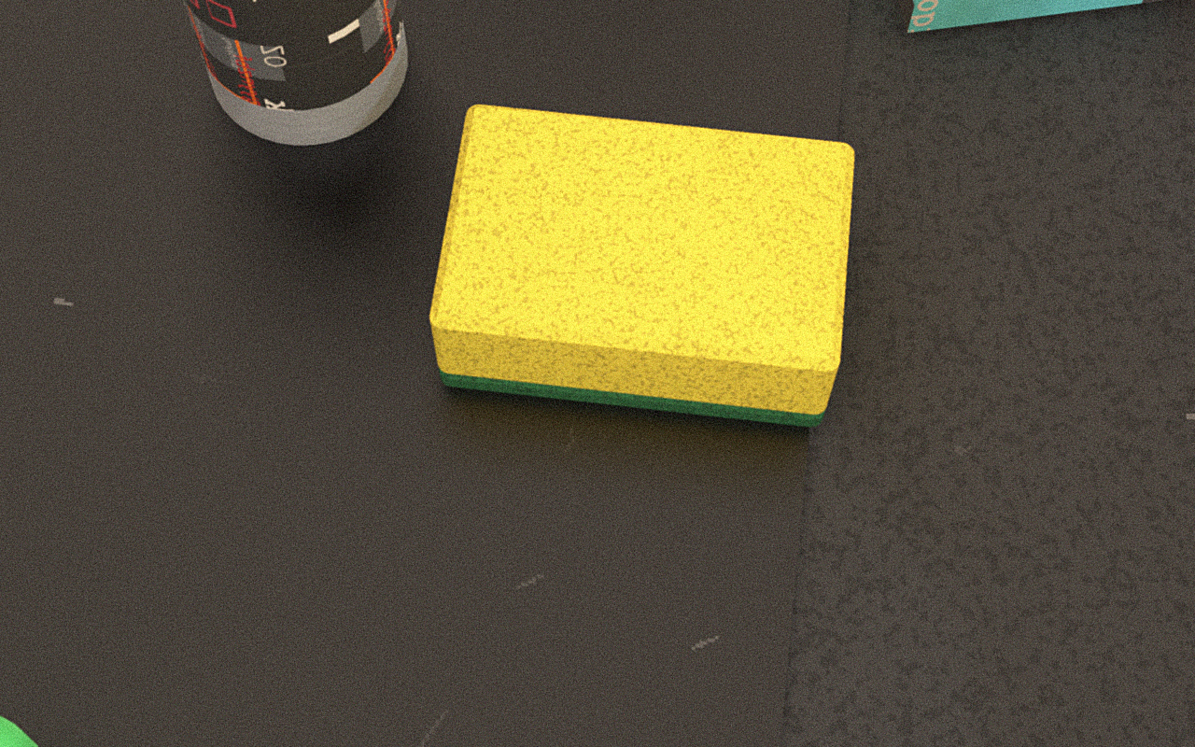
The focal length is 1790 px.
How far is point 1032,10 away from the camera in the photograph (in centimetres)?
44.4

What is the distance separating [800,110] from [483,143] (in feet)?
0.285

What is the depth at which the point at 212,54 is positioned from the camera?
0.408 m

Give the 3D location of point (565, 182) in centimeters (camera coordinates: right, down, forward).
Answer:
(-0.7, -4.2, 38.9)

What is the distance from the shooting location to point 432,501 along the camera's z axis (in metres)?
0.392

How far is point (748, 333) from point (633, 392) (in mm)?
33

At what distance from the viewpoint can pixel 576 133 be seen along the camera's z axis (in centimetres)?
39.4

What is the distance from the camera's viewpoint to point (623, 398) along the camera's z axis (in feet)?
1.303

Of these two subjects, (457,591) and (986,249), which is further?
(986,249)

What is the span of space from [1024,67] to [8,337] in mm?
252

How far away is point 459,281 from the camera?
0.379m

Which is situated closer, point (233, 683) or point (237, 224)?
point (233, 683)

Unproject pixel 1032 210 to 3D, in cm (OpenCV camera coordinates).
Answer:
(10.4, -3.9, 42.6)

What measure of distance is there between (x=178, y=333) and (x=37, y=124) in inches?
2.72

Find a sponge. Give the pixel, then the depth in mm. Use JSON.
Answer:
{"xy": [644, 265], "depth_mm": 380}

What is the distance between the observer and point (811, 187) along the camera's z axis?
38.9cm

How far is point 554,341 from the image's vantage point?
0.375m
